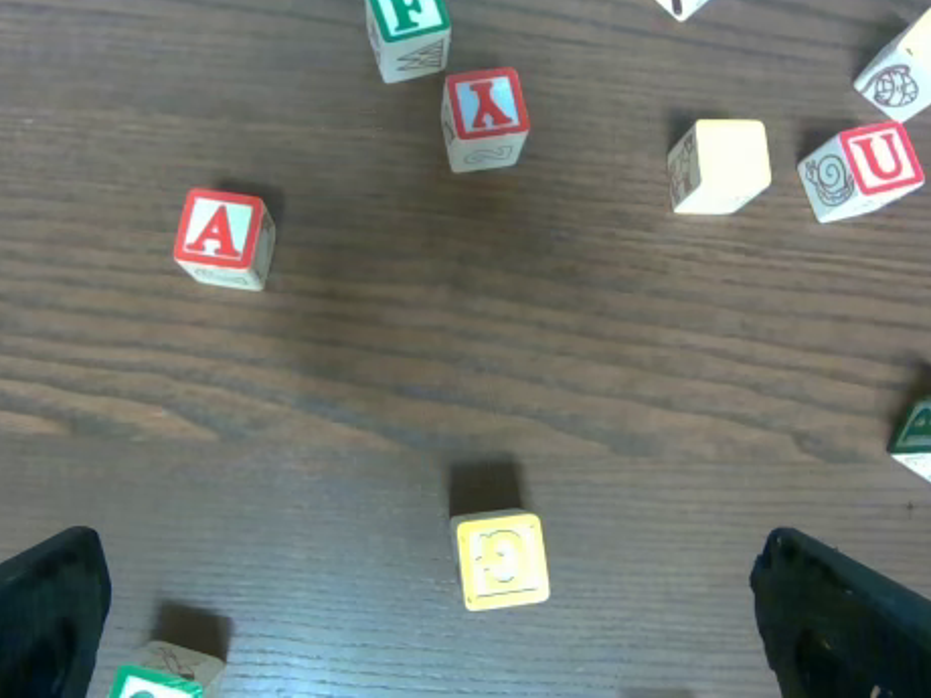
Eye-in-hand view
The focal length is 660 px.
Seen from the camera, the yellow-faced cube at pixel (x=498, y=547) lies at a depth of 9.1 in.
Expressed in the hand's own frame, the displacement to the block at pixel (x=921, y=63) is 8.5 in right, 2.1 in up and 9.2 in forward.
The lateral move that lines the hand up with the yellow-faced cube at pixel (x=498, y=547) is 1.0 in right.
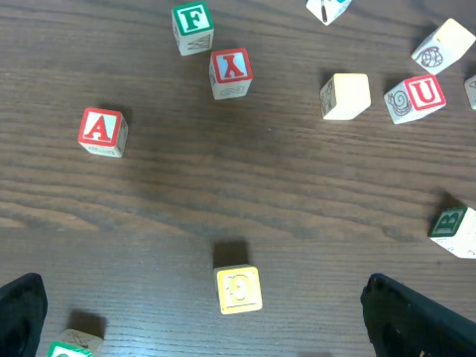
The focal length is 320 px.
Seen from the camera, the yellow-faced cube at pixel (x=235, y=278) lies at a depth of 9.1 in.
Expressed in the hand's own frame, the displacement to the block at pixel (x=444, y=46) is 8.5 in right, 2.1 in up and 9.2 in forward.
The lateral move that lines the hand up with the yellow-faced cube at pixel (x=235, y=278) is 1.0 in right.
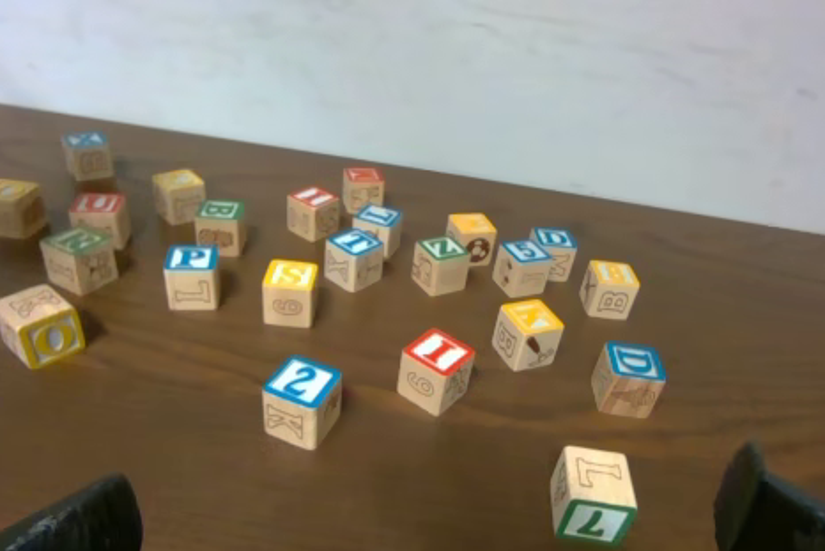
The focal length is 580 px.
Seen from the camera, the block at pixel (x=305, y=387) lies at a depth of 11.0 in.
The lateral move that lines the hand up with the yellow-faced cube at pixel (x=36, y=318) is 7.9 in left.
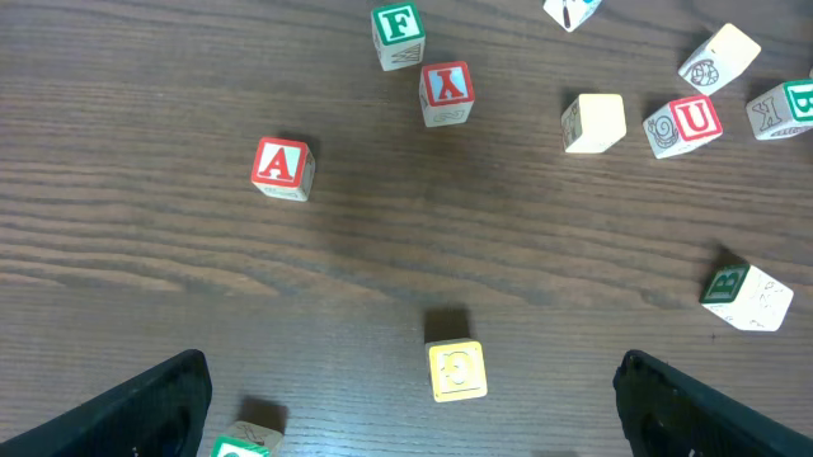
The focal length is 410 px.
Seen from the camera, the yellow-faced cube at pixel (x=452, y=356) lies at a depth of 9.1 in.
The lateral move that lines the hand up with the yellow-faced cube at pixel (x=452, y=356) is 1.0 in right.
